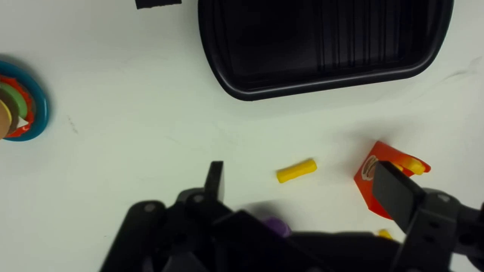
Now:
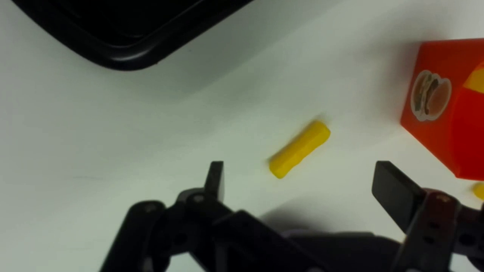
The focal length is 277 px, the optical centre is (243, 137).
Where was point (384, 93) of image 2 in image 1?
[350, 159]
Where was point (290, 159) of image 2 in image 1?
[290, 174]
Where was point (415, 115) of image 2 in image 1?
[362, 175]
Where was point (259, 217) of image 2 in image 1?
[256, 203]
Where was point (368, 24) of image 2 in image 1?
[355, 122]
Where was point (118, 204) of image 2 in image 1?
[182, 163]
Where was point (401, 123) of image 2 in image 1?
[353, 178]
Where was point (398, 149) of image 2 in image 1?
[347, 192]
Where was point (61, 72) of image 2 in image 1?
[195, 82]
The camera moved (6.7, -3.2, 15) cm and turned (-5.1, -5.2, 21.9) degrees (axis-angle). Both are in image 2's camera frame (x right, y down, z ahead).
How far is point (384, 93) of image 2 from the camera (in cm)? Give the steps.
Match in image 1: (350, 159)
Lens distortion: small
With the camera's turn undone = (350, 159) rotated by (5.1, 5.2, -21.9) degrees = (376, 87)
Shift in x = 376 - 384 = -8 px, too small to triangulate
Depth: about 20.6 cm
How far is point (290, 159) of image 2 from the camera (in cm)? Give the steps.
Match in image 1: (290, 174)
Lens distortion: small
With the camera's turn undone = (290, 174) rotated by (5.1, 5.2, -21.9) degrees = (321, 125)
Shift in y = 125 - 159 = -34 px
Pixels from centre = 125 - 137 = -12 px
Depth = (focal length * move down - pixels from centre * move ahead) / shift = (277 * (-3.2) - (-12) * 15) / (-34) = (-886.4 - (-180)) / (-34) = -706.4 / (-34) = 20.8 cm
